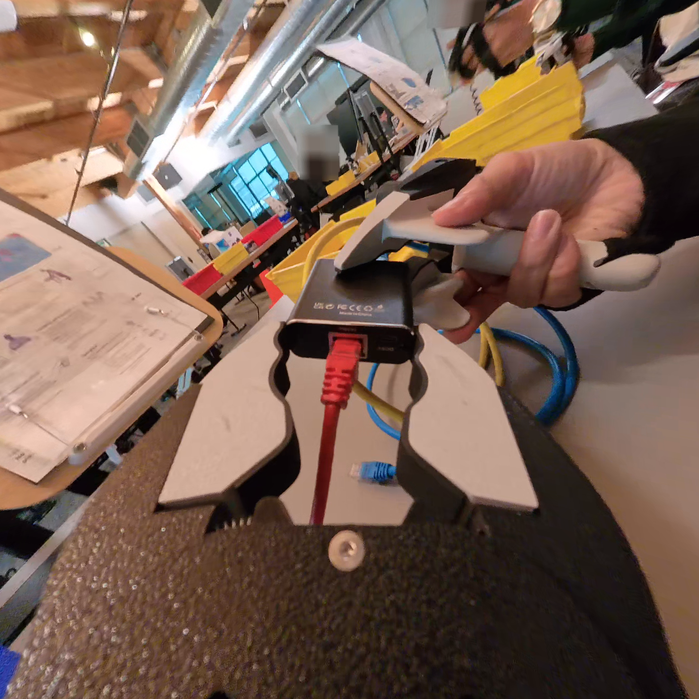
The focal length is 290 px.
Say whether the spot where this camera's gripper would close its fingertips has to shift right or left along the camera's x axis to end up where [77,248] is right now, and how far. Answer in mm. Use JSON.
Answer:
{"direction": "left", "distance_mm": 416}

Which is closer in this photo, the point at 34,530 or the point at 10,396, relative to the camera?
the point at 10,396

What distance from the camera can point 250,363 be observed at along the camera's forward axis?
0.098 metres

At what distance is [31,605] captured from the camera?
33.8cm

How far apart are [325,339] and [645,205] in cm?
19.4

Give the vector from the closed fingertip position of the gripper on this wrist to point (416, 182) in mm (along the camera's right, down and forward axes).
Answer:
(37, -80, 17)

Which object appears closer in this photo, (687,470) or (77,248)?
(687,470)

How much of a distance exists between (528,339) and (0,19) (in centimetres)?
425.2

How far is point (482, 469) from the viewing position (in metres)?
0.066

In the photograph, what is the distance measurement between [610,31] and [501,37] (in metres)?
0.210

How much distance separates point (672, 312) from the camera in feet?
0.625

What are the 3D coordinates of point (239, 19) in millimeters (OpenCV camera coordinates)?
(-1173, -3528, 3135)

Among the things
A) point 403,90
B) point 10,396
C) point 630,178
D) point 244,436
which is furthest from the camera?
point 403,90

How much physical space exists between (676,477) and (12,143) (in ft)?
21.483

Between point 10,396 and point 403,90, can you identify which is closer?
point 10,396

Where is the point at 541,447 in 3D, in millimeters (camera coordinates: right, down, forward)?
(47, 24, 71)

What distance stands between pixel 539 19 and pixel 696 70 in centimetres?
41.3

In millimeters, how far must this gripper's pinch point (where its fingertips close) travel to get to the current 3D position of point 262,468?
88

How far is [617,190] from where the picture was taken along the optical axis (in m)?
0.163

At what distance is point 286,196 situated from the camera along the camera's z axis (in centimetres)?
475.9

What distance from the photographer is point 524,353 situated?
0.231m

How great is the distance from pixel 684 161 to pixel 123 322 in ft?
1.893

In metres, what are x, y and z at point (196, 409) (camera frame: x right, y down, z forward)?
(-0.042, 0.017, 0.081)

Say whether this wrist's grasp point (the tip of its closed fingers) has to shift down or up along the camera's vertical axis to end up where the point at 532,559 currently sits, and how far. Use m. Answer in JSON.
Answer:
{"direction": "down", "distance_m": 0.048}

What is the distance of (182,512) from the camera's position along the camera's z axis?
0.058 metres

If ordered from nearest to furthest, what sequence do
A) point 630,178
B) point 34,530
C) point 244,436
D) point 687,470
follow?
point 244,436, point 687,470, point 630,178, point 34,530

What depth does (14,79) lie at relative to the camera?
3090 mm
